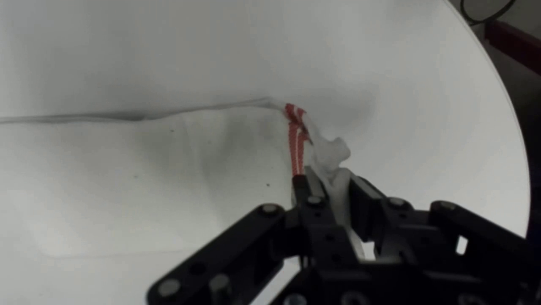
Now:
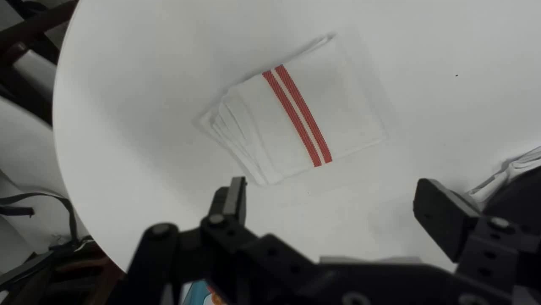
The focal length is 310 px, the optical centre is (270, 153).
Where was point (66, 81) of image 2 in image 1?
out of view
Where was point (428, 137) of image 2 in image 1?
hidden
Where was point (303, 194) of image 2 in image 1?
[24, 289]
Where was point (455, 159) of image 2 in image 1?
hidden
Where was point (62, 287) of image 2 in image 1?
out of view
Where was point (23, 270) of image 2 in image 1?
out of view
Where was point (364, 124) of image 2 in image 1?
[114, 230]
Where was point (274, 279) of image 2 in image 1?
on the gripper
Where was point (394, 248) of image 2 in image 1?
out of view
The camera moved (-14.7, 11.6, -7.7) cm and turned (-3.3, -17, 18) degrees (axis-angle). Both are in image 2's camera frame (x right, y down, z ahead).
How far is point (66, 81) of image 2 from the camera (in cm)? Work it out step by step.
Same point in image 1: out of view, so can't triangulate
Depth ≈ 36.9 cm
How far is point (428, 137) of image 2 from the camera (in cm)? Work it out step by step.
Same point in image 1: hidden, so can't triangulate
Depth ≈ 40.1 cm
